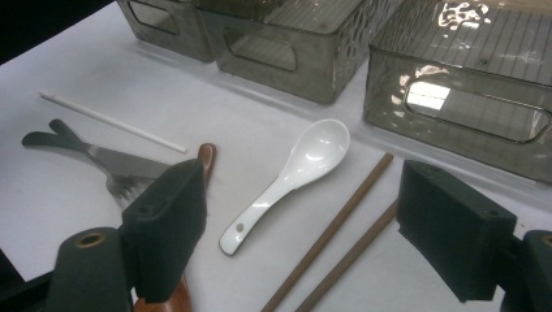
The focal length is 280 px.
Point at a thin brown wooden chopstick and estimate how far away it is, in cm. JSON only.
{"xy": [365, 187], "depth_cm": 21.9}
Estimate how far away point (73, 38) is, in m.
0.439
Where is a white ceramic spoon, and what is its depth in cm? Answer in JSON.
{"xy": [320, 147], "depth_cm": 24.8}
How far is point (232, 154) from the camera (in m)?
0.260
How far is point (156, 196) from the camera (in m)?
0.072
